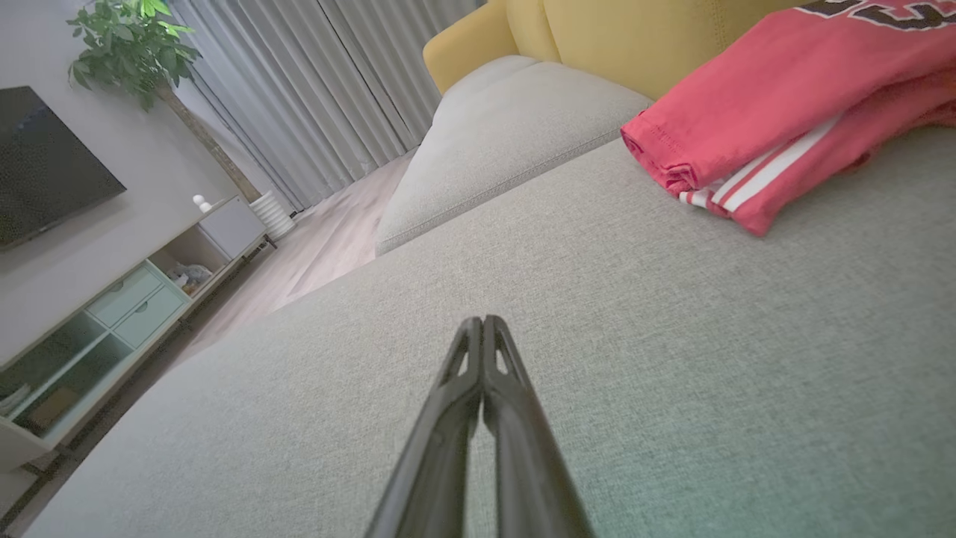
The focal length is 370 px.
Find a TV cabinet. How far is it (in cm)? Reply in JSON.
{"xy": [113, 306], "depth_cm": 169.5}
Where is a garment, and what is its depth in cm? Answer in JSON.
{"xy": [777, 112], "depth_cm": 19.5}
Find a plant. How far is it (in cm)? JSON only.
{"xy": [138, 45], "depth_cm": 226.7}
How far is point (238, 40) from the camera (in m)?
2.943
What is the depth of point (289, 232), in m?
3.098
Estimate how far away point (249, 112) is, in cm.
325.0
